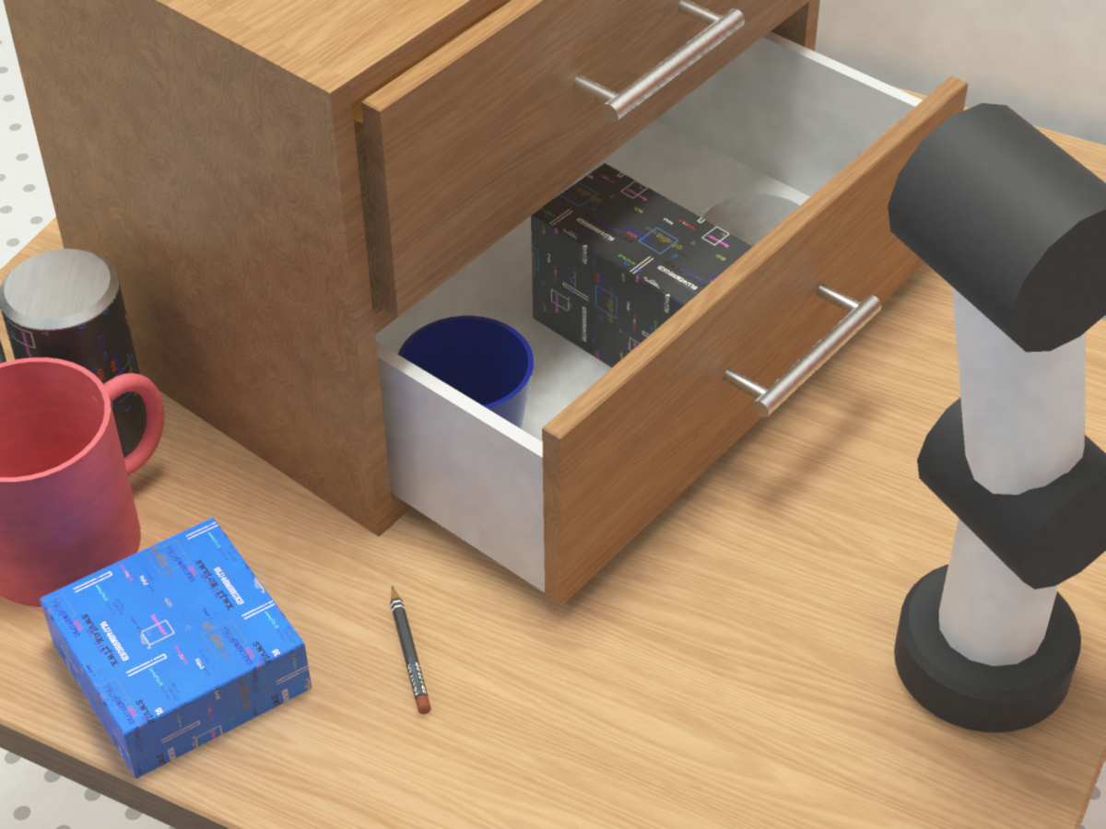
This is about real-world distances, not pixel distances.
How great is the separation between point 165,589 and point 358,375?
154 millimetres

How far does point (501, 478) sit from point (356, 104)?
0.814 ft

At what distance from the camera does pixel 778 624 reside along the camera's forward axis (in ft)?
3.526

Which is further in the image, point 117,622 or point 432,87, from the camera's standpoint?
point 117,622

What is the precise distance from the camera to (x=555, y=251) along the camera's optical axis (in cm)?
116.6

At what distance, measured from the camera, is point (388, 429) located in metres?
1.087

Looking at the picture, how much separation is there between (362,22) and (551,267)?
0.274 metres

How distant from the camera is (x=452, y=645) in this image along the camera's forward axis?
3.500 feet

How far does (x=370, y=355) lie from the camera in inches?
40.42

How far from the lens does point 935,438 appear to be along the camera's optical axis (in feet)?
3.107

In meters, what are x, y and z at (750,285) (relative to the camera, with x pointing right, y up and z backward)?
(0.107, 0.070, -1.064)

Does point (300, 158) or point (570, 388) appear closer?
point (300, 158)

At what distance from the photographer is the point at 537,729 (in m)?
1.028

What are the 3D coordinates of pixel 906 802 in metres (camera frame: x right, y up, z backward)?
(0.178, -0.196, -0.995)

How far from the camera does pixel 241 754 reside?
101.9 cm

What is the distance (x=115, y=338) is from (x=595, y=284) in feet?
0.907

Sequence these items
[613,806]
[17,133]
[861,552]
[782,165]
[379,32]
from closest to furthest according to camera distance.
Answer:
[379,32] → [613,806] → [861,552] → [782,165] → [17,133]
